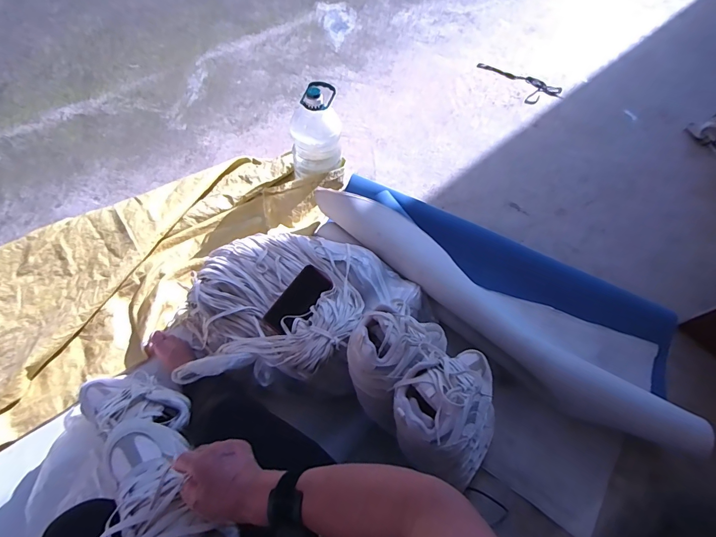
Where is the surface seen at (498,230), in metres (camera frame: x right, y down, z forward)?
(0.484, -0.131, 1.262)

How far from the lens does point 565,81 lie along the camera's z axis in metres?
1.791

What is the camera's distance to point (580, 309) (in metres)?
1.072

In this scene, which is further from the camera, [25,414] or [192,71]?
[192,71]

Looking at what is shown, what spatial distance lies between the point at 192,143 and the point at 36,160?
54.7 centimetres

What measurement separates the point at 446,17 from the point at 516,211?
5.058 ft

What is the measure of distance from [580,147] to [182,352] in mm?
1672

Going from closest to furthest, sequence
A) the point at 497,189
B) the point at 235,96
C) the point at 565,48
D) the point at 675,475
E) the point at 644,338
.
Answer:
the point at 675,475 → the point at 644,338 → the point at 497,189 → the point at 235,96 → the point at 565,48

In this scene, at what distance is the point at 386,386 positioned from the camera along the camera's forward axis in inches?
24.72

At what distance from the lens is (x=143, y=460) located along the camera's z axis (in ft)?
1.590

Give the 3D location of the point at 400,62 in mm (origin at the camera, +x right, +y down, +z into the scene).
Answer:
(218, -1046, 1859)

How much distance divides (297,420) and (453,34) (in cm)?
214.4

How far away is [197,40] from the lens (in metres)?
1.844

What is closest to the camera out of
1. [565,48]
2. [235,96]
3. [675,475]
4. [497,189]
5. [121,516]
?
[121,516]

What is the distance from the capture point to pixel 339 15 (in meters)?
2.113

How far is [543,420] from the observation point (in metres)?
0.908

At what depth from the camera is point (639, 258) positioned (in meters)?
1.224

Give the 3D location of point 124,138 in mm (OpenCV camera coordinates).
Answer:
(-906, -505, 1425)

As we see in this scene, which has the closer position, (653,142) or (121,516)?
(121,516)

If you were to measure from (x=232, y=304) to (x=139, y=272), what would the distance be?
452 mm

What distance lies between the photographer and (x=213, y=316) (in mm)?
767

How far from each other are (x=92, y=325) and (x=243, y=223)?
1.625 ft

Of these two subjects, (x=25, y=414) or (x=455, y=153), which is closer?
(x=25, y=414)
